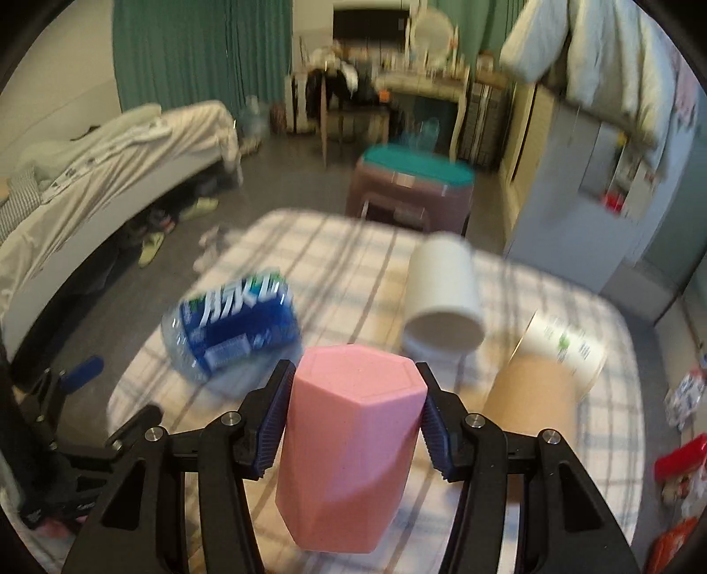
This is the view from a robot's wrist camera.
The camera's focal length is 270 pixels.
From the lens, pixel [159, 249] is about 44.7 in away.
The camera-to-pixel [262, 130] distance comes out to 89.3 in.
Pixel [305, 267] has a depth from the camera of 12.3 in.
